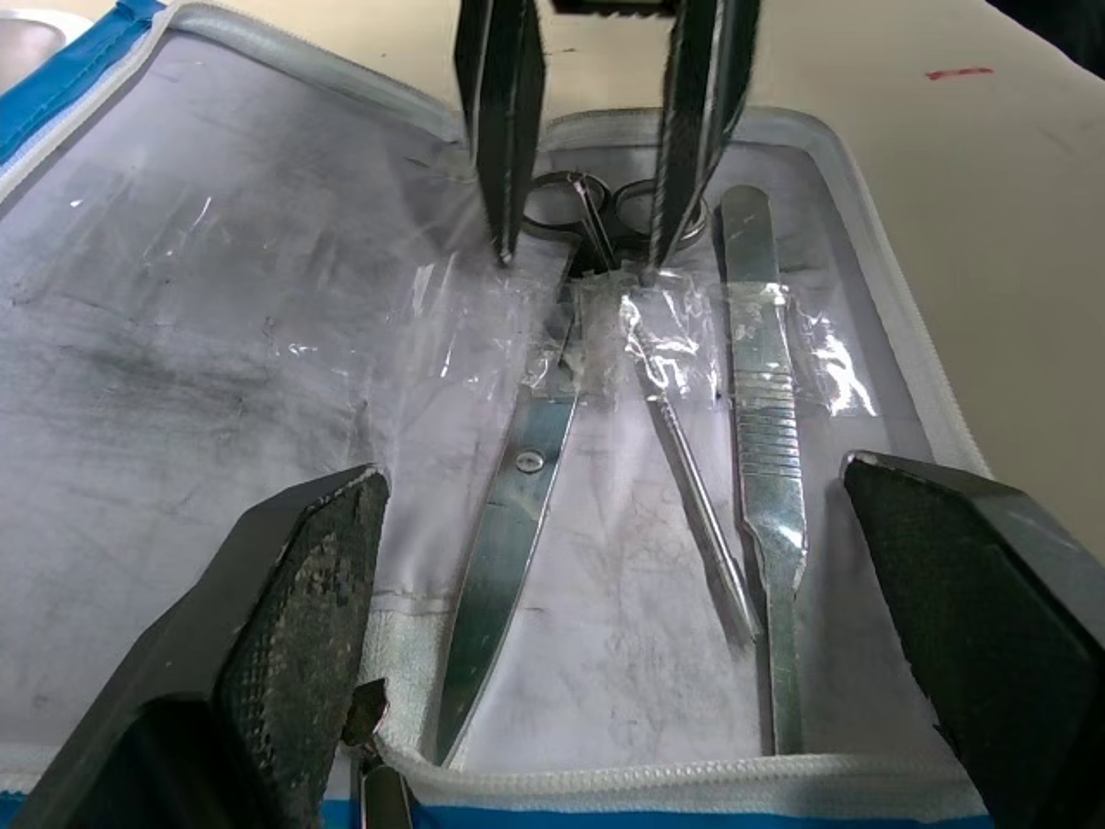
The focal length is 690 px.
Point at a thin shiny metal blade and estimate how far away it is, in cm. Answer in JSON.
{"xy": [712, 56], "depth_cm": 11.4}
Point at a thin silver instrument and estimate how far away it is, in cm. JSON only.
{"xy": [769, 467], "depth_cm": 10.2}
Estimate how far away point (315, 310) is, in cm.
11.9
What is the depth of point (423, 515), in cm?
10.0
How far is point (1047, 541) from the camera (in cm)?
6.6
